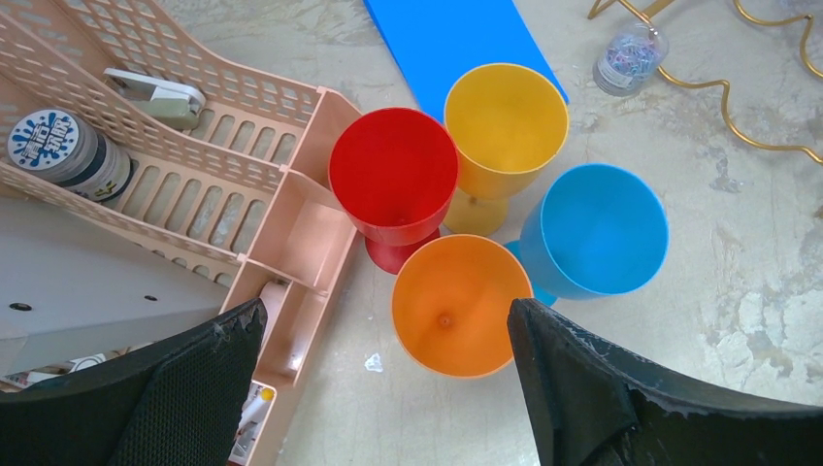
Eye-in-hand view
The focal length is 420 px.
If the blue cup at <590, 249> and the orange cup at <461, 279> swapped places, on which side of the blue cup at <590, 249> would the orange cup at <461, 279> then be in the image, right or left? Right.
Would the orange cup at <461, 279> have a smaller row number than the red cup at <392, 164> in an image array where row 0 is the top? No.
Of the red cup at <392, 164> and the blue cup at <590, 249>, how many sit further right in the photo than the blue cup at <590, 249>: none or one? None.
